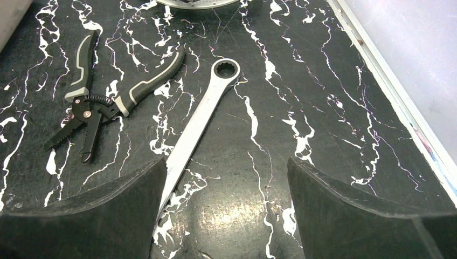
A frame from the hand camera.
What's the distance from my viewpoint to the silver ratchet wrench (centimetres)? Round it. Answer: Roughly 26 centimetres.
